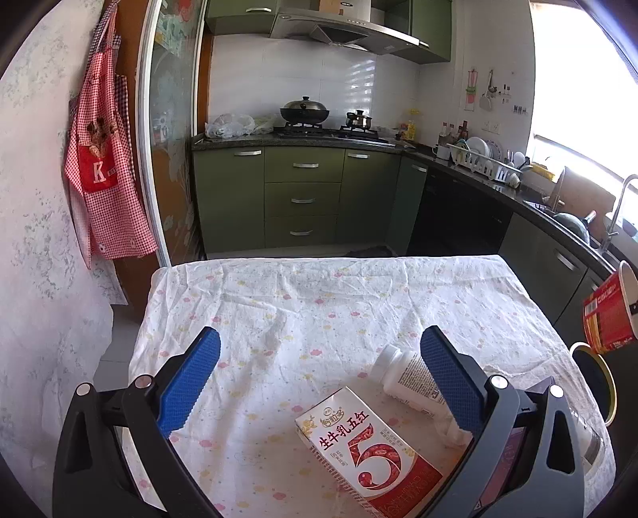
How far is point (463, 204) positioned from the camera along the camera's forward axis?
1010 mm

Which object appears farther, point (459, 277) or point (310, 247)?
point (310, 247)

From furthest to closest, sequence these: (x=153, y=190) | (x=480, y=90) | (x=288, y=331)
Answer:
(x=480, y=90) > (x=153, y=190) > (x=288, y=331)

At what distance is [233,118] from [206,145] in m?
0.382

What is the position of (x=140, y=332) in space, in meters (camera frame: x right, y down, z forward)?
(-0.206, 0.082, 0.226)

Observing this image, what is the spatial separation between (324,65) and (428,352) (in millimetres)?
2024

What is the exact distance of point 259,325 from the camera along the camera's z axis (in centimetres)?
26.9

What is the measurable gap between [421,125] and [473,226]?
4.126ft

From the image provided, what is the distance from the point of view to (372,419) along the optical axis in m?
0.154

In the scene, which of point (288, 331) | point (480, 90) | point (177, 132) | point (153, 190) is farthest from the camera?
point (480, 90)

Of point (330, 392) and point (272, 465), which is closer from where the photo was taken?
point (272, 465)

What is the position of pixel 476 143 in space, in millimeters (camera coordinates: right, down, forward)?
(1010, -757, 1175)

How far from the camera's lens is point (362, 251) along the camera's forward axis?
1.770 metres

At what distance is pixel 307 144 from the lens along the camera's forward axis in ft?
4.195

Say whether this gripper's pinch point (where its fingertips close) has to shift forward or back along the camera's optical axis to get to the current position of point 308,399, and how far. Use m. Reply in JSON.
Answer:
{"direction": "forward", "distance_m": 0.071}

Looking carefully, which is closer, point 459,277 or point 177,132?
point 459,277

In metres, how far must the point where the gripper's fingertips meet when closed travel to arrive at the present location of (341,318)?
0.167

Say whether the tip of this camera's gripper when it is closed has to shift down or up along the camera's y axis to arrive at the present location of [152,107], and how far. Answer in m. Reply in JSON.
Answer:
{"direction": "up", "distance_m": 0.588}

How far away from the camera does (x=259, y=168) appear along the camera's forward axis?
128.2 centimetres

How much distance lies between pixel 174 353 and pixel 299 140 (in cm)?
129.7

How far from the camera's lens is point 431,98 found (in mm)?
1542

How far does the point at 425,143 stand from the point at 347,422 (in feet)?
6.946

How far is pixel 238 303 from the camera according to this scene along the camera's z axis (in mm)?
283

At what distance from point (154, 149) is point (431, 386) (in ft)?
3.232

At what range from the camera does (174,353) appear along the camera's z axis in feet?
0.717

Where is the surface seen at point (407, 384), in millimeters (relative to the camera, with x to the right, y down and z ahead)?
(78, 104, 181)

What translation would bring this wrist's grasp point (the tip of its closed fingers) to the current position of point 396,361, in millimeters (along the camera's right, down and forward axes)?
(71, 52, 65)
